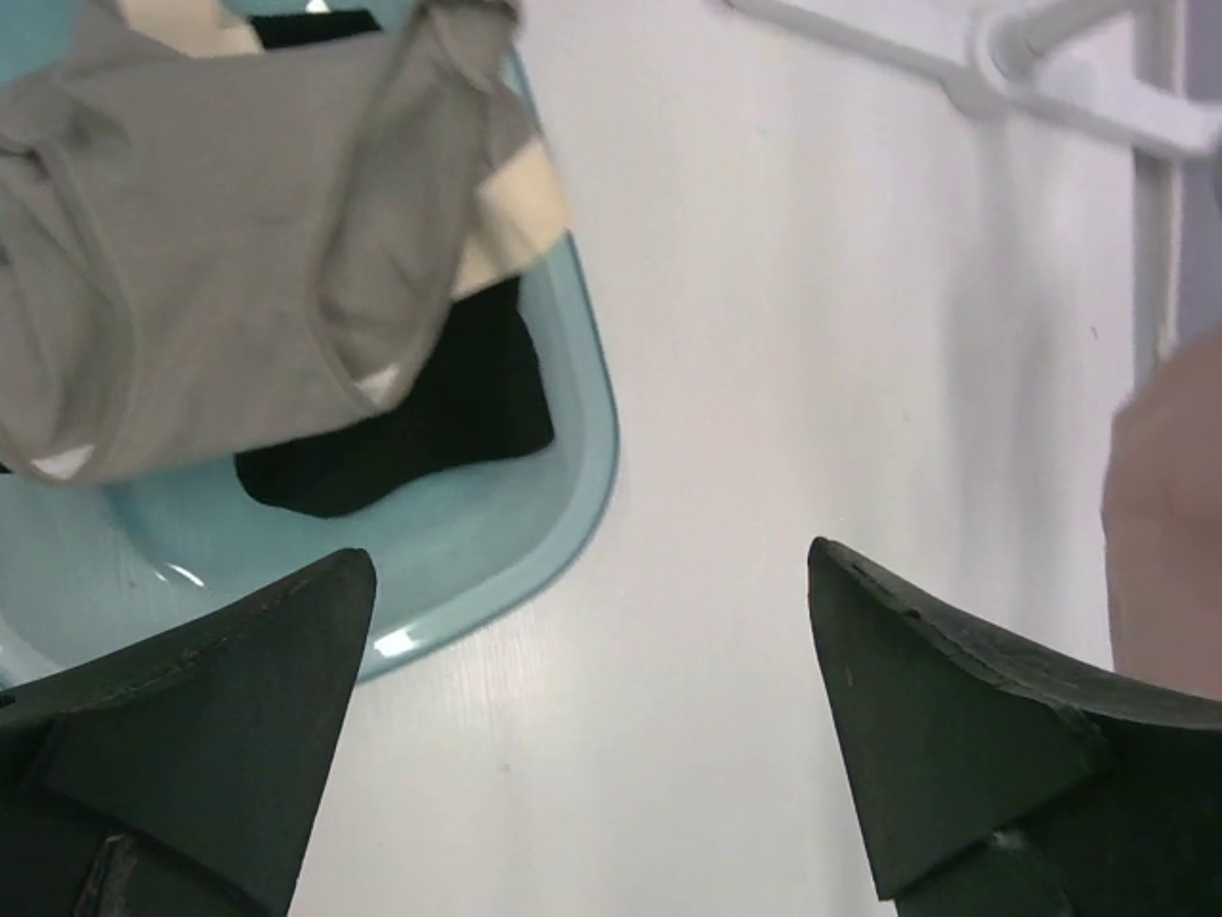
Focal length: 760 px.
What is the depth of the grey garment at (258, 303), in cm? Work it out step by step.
True size ≈ 13.8 cm
Edge pixels: (258, 56), (258, 446)
Apparent size = 446 − 56 = 390 px
Depth = focal length × true size / apparent size = 760 × 13.8 / 390 = 26.9 cm
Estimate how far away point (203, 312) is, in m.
0.26
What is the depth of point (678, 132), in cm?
40.3
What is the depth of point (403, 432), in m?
0.33
